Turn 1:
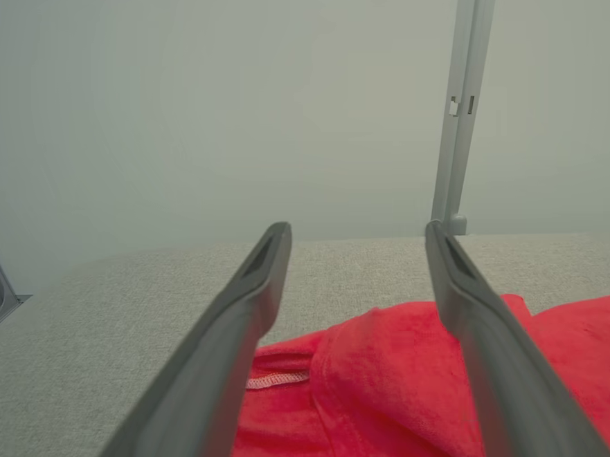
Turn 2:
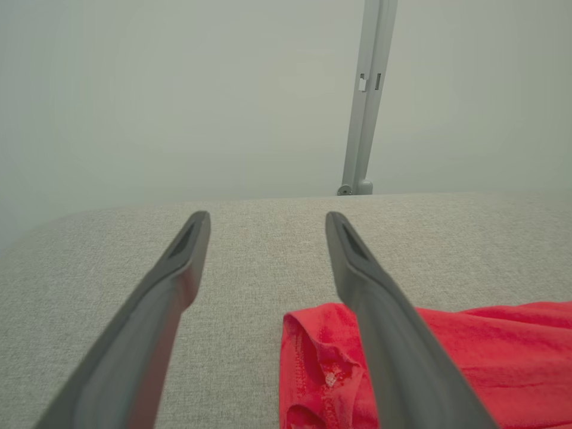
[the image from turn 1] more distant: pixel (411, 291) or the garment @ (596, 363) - pixel (411, 291)
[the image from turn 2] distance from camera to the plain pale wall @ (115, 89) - 558mm
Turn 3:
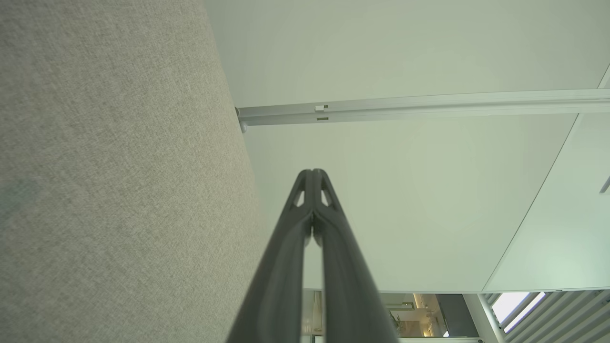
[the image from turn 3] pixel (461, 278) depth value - 1011mm
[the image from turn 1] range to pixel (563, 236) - 400mm
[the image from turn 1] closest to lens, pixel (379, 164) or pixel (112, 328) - pixel (112, 328)
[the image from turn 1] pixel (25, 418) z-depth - 244mm
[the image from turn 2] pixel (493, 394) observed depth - 175mm
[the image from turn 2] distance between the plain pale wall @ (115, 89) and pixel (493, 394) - 705mm
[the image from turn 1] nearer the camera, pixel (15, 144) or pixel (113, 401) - pixel (113, 401)
